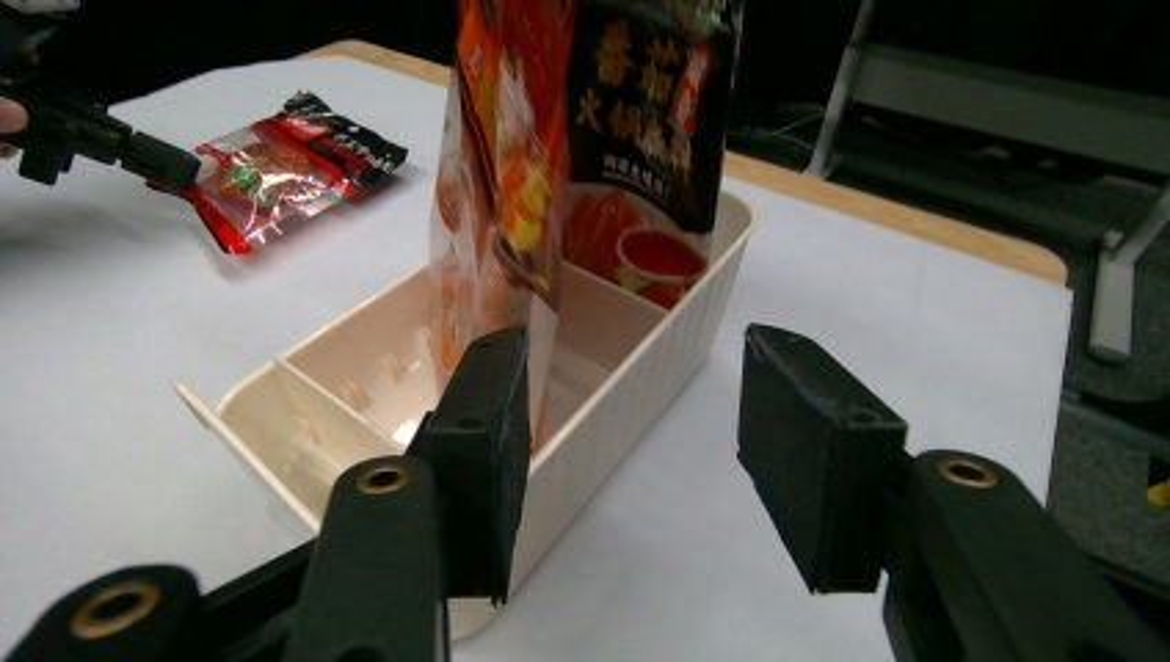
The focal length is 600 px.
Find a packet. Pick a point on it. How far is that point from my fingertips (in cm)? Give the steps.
Where the fingertips would meet: pixel (631, 366), depth ≈ 11.2 cm
Packet: pixel (302, 158), depth ≈ 43.7 cm
Ahead = object depth - fingertip depth = 43.7 - 11.2 = 32.5 cm
Right of the fingertips ≈ -21.5 cm
Down from the fingertips ≈ -13.3 cm
Straight-line distance = √(ahead² + right² + down²) = √(32.5² + (-21.5)² + (-13.3)²) = 41.2 cm
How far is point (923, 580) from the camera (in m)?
0.066
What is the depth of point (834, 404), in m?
0.075
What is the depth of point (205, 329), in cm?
35.0
